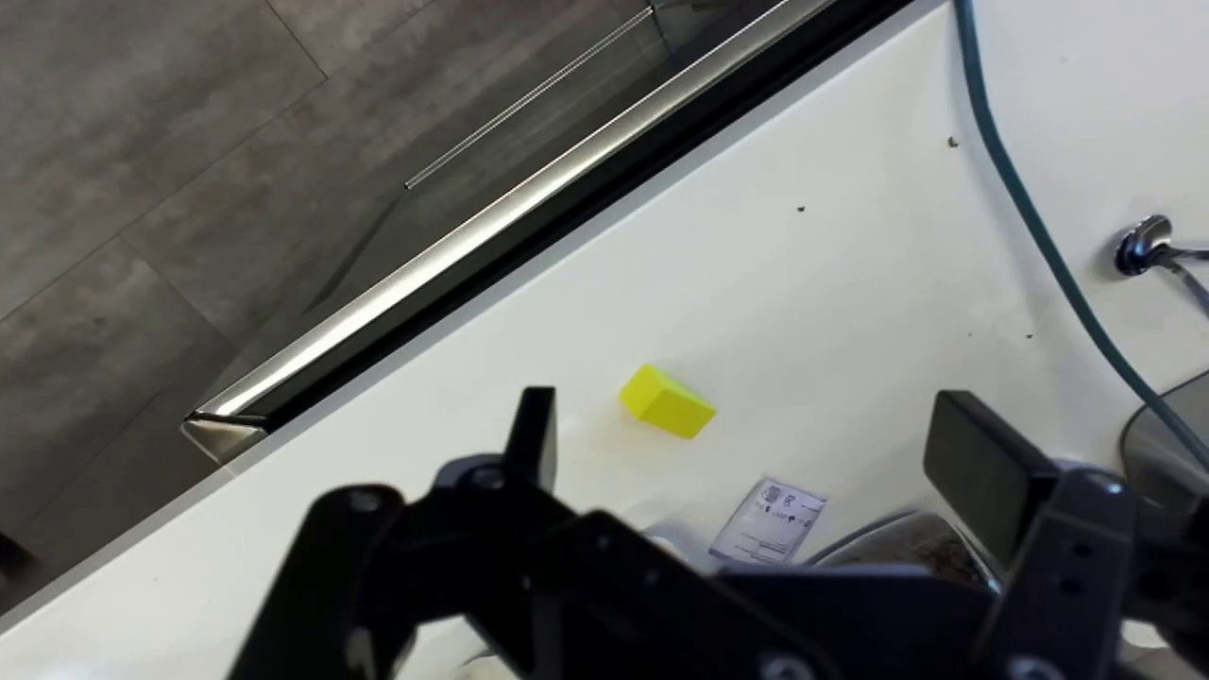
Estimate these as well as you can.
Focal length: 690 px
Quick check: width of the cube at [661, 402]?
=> About 0.032 m.
